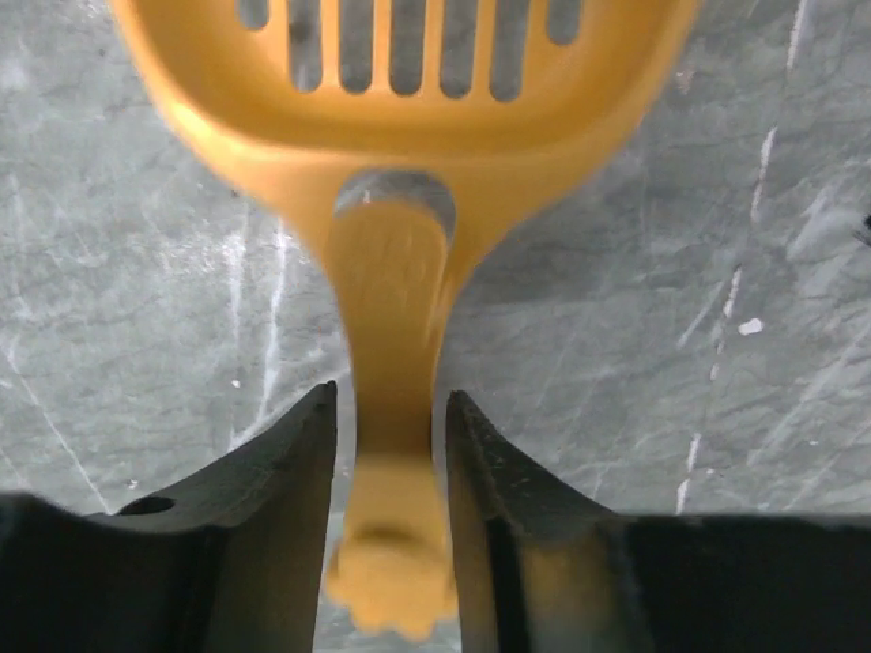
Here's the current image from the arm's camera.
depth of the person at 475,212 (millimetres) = not found
gripper advance needed to reach the yellow slotted dustpan at 414,143 (millimetres) = 34
